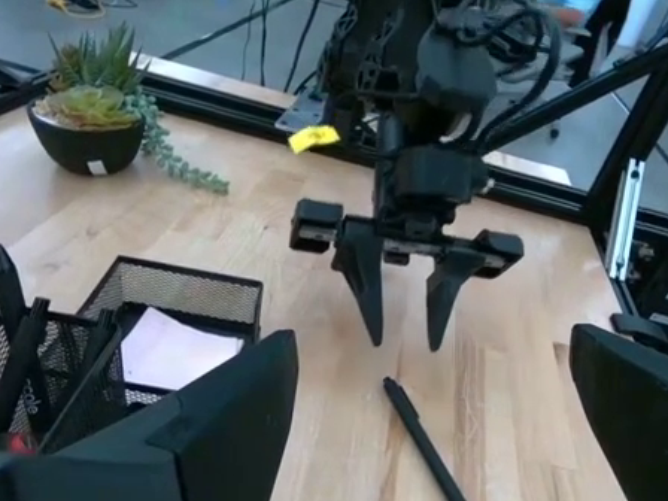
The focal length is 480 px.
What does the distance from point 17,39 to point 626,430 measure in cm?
361.2

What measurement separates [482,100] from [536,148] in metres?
2.650

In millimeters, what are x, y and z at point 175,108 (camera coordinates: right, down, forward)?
(-201, -182, 644)

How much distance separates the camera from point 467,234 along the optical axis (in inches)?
21.09

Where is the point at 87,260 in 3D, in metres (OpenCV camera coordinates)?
(-0.198, 0.008, 0.412)

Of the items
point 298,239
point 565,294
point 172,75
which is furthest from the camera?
point 172,75

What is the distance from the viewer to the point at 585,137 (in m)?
3.006

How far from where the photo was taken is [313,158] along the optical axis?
616 millimetres

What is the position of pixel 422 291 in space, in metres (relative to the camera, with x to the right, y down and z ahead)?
(0.084, 0.039, 0.447)

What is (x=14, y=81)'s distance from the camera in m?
0.587

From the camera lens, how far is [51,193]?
1.559ft

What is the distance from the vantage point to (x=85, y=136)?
465 mm

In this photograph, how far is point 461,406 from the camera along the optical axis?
1.137 feet

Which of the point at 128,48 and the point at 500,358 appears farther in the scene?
the point at 128,48

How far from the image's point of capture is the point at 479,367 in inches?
14.99

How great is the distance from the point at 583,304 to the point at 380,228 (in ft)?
0.840

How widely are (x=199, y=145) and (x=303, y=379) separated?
355 millimetres

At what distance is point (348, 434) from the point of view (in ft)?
1.040

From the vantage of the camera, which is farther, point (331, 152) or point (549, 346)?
point (331, 152)

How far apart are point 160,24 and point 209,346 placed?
3.857 metres

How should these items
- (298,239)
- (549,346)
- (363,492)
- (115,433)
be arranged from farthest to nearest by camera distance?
1. (549,346)
2. (298,239)
3. (363,492)
4. (115,433)

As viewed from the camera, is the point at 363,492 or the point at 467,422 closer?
the point at 363,492

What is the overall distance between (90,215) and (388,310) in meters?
0.282
